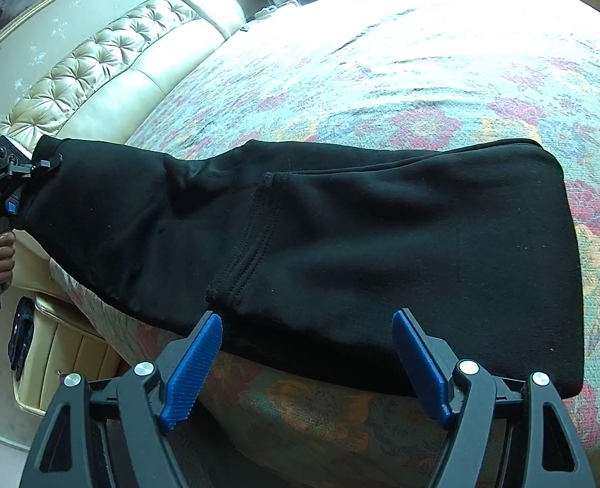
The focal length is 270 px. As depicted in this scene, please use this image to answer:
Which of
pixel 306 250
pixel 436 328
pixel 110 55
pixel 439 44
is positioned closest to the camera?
pixel 436 328

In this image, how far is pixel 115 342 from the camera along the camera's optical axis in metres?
0.418

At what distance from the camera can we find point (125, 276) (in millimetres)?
293

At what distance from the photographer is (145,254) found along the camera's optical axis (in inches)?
12.01

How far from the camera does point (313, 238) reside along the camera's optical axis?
0.692 feet

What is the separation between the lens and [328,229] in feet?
0.679

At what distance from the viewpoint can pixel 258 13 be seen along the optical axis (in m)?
1.437

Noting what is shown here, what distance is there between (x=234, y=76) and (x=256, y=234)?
2.246 feet

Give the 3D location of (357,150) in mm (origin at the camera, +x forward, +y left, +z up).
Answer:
(254, -56, 92)

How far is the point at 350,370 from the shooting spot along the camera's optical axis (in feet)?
0.517

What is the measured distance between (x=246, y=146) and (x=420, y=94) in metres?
0.235

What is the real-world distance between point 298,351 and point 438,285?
100 millimetres

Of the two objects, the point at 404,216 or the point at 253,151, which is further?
the point at 253,151

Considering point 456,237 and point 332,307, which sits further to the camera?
point 332,307

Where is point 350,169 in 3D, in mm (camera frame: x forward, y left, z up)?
(232, -44, 65)

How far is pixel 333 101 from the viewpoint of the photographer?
1.172ft

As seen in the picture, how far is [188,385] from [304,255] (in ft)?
0.457

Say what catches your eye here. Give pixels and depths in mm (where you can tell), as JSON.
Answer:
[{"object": "tufted cream headboard", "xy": [107, 78], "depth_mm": 830}, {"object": "floral cover", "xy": [484, 87], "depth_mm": 242}, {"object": "nightstand", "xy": [54, 354]}]
